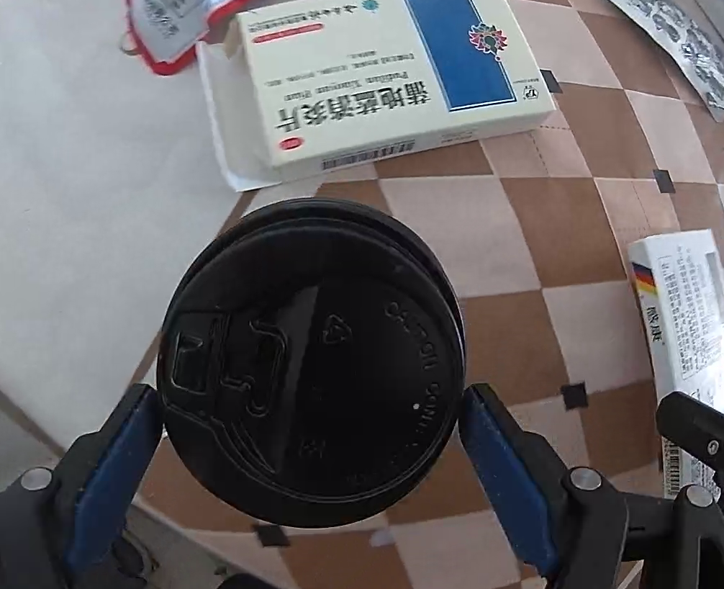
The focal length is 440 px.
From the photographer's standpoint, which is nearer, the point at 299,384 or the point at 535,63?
the point at 299,384

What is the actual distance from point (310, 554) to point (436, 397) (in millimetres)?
165

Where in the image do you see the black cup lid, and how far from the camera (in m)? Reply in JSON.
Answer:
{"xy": [312, 376], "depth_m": 0.098}

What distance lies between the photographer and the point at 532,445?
0.086 m

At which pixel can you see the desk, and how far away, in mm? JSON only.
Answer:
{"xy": [16, 209], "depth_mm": 193}

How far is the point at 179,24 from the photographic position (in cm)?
19.3

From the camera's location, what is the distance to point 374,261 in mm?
98

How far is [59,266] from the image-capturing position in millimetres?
196

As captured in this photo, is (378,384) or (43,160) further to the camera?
(43,160)

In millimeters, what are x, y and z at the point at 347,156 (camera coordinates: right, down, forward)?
(-6, -62, 193)

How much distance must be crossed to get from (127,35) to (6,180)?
0.114 meters

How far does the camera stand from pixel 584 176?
22.0 centimetres

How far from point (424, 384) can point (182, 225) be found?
6.05 inches

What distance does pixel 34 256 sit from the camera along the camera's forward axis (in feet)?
0.639

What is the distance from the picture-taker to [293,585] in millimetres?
210

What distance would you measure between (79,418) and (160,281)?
0.308ft

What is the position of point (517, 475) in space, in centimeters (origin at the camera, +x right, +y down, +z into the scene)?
(3.2, 3.6, 8.0)

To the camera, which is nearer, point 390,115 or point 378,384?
point 378,384

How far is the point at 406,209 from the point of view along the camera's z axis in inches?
8.33
